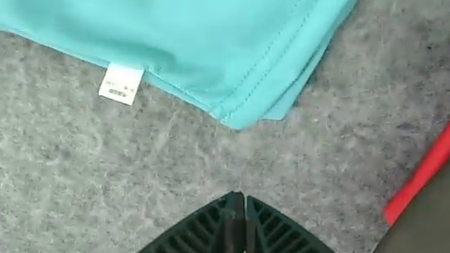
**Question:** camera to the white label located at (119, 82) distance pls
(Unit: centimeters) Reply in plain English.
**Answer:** From the viewpoint of this photo, the white label located at (119, 82) is 18.9 centimeters away.

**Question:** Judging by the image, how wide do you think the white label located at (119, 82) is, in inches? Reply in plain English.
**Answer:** A grasp on the white label located at (119, 82) requires a jaw opening of about 0.6 inches.

